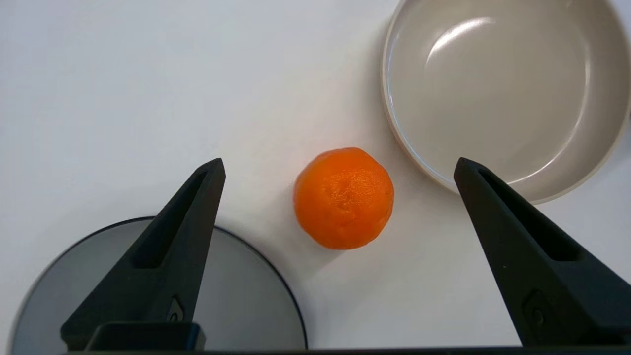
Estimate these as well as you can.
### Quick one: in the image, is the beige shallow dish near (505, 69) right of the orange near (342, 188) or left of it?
right

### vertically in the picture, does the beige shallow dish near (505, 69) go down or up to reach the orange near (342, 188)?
down

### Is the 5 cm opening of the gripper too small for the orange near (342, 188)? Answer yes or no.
yes

